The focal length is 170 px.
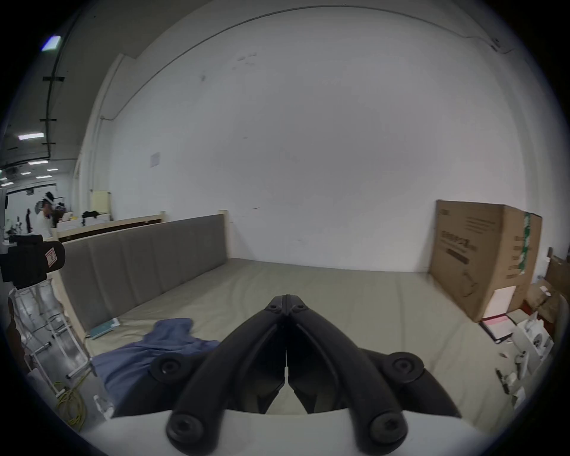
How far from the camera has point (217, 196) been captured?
1.28 m

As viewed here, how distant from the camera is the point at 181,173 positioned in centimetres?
137.6

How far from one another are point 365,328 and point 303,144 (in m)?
1.07

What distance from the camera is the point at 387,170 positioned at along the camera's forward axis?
0.89 meters

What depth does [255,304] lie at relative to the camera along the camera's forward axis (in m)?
0.69

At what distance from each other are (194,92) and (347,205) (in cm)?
184.6

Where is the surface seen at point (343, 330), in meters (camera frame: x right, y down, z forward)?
(0.206, 0.360, 0.500)

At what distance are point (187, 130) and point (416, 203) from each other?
79.00 inches

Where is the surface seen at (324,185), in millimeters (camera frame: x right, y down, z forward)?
(251, -275, 1030)

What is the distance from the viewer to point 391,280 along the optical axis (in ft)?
2.71

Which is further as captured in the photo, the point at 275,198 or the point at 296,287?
the point at 275,198

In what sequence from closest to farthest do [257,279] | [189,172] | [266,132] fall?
[257,279] → [266,132] → [189,172]

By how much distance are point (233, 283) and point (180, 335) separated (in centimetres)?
46.5

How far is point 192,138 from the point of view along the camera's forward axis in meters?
1.28

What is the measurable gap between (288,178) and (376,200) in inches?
23.10

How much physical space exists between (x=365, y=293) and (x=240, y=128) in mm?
1379

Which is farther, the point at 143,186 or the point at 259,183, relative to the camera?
the point at 143,186

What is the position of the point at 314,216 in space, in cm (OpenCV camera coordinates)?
(19.0, -7.8, 108.4)

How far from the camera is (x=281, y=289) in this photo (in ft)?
2.69

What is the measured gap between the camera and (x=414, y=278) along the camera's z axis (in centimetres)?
82.0

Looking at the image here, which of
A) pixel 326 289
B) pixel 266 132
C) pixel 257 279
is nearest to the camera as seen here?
pixel 326 289

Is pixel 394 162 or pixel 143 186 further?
pixel 143 186

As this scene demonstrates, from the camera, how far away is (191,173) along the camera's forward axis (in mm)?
1335
